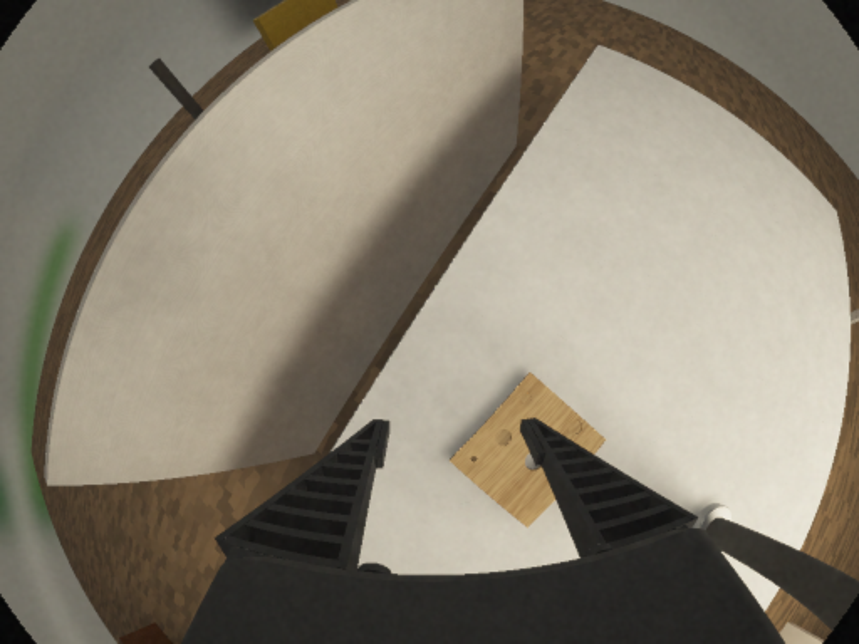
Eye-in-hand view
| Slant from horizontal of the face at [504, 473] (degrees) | 0 |
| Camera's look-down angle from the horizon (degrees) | 72 |
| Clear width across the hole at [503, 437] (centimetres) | 2 |
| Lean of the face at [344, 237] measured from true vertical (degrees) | 0 |
